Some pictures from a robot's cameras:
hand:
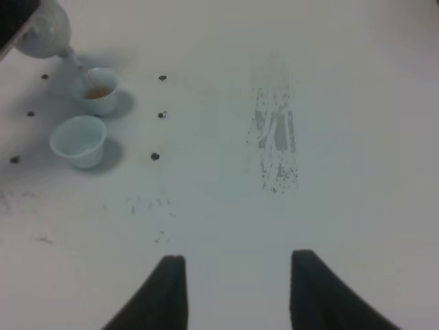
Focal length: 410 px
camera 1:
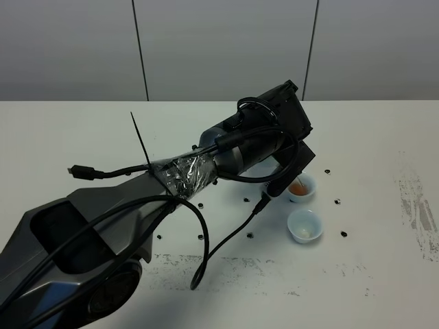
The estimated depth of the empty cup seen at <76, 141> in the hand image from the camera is 469 mm.
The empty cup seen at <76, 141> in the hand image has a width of 57 mm.
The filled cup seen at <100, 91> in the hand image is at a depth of 505 mm.
